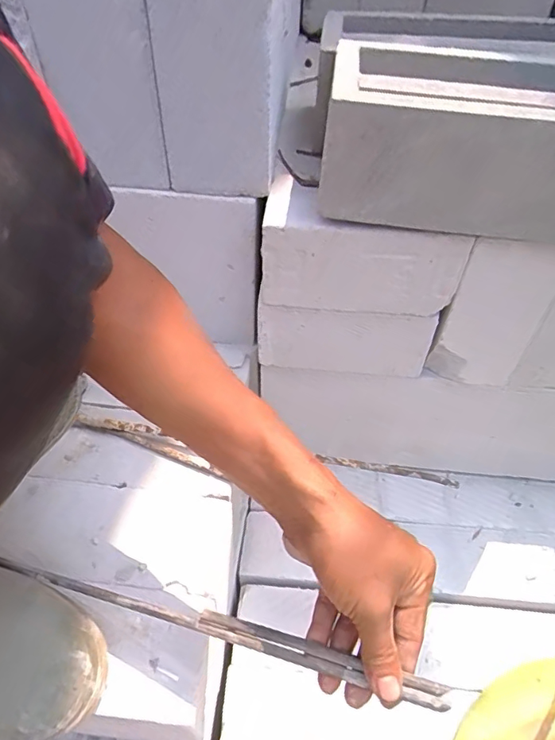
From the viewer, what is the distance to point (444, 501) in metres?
0.71

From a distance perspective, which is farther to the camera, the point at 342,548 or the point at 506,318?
the point at 506,318

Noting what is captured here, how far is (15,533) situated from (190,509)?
0.537ft

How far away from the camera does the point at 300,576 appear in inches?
24.55

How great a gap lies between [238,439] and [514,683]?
0.50 metres

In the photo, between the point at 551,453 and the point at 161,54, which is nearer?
the point at 161,54

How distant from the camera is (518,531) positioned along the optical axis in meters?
0.68

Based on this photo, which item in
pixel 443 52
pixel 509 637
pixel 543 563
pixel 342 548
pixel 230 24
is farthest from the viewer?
pixel 543 563

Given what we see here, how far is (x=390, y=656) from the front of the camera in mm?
293

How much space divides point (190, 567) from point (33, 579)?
5.18 inches

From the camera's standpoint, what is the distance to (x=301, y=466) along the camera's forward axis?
30.2cm

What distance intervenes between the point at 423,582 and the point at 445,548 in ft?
1.28

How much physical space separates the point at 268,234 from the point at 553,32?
0.38 m

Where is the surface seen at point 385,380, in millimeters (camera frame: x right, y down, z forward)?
(132, 14, 606)

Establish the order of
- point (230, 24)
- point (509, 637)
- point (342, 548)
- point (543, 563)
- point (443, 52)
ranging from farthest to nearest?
point (543, 563) > point (509, 637) > point (443, 52) > point (230, 24) > point (342, 548)

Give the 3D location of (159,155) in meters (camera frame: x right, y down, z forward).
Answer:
(-0.111, -0.200, 0.469)

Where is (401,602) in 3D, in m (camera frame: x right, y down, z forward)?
(0.080, 0.150, 0.310)

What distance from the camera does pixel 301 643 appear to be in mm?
325

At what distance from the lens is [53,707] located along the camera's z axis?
32.7 cm

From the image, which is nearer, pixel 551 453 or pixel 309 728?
pixel 309 728

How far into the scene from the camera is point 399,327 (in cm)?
54.3

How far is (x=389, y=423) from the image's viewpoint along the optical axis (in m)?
0.66

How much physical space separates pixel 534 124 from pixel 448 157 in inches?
2.48
